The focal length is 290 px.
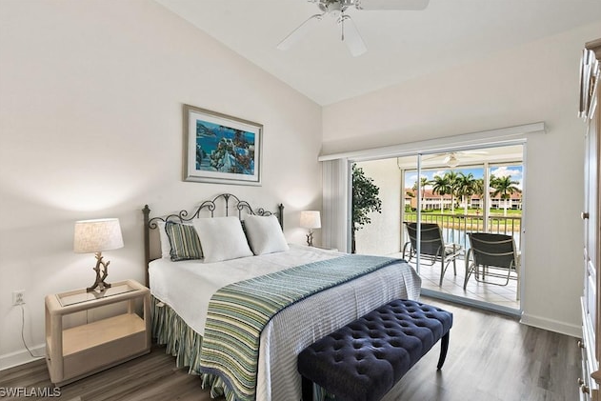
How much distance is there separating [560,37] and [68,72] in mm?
4621

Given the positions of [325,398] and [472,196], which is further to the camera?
[472,196]

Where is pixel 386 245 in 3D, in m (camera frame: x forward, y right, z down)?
(4.76, 1.41, 0.74)

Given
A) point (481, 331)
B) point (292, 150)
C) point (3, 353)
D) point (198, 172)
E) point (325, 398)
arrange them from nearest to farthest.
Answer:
point (325, 398) < point (3, 353) < point (481, 331) < point (198, 172) < point (292, 150)

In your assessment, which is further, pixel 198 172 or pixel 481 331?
pixel 198 172

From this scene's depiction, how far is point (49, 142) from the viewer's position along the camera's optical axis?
7.98ft

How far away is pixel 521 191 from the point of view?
326 cm

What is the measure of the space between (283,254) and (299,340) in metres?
1.54

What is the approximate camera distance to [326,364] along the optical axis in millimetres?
1515

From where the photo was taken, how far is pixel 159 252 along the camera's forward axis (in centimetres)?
312

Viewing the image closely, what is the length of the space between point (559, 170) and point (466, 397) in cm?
238

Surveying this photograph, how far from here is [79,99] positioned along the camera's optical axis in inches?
101

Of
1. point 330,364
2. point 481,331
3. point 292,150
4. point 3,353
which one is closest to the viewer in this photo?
point 330,364

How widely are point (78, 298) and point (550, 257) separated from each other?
4.33 metres

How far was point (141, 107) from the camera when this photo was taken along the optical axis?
295cm

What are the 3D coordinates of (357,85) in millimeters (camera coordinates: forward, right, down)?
(4189, 827, -1672)

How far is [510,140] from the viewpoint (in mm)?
3188

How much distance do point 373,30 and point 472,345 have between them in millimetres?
3185

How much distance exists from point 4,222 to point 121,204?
0.82 metres

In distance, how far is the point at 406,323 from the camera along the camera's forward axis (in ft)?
6.45

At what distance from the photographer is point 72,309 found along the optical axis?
2054 mm

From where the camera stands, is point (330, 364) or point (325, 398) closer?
point (330, 364)

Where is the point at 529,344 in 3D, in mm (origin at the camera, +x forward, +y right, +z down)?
(2598, 2053, 1292)
